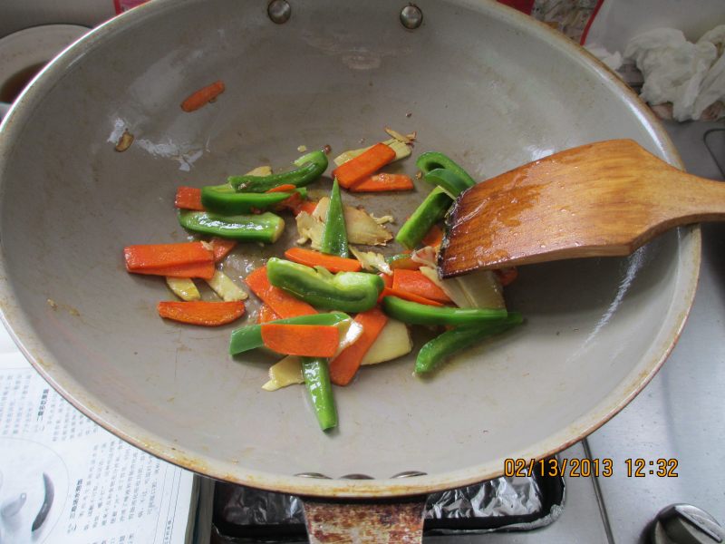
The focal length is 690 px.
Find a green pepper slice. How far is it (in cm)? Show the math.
Location: (439, 313)
Edge pixels: (382, 308), (505, 318)
Size in pixels = √((505 − 382)² + (318 − 308)²) = 123 px
True size ≈ 6.2 cm
Depth = focal length × true size ÷ size in pixels = 690 × 6.2 ÷ 123 = 34.8 cm
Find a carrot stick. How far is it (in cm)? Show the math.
Location: (201, 312)
Edge pixels: (157, 309), (243, 313)
Size in pixels = √((243 − 157)² + (313 − 309)²) = 86 px
True size ≈ 4.4 cm
Depth = focal length × true size ÷ size in pixels = 690 × 4.4 ÷ 86 = 35.3 cm
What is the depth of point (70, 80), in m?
0.34
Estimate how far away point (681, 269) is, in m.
0.30
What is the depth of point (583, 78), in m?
0.36
